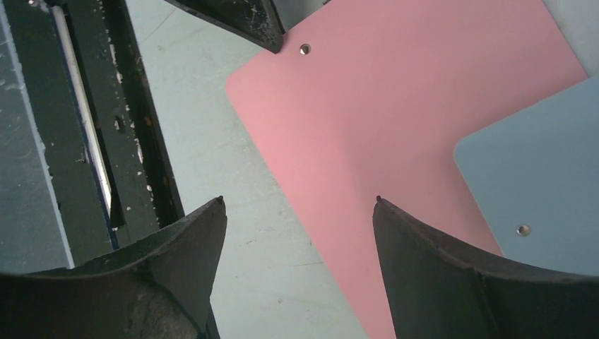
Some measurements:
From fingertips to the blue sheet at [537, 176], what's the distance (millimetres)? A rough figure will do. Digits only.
166
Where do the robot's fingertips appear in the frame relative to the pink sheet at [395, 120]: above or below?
below
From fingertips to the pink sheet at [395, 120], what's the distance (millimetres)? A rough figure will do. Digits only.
112
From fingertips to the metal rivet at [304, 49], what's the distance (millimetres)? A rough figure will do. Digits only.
132
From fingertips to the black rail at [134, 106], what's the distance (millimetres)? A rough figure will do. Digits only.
231
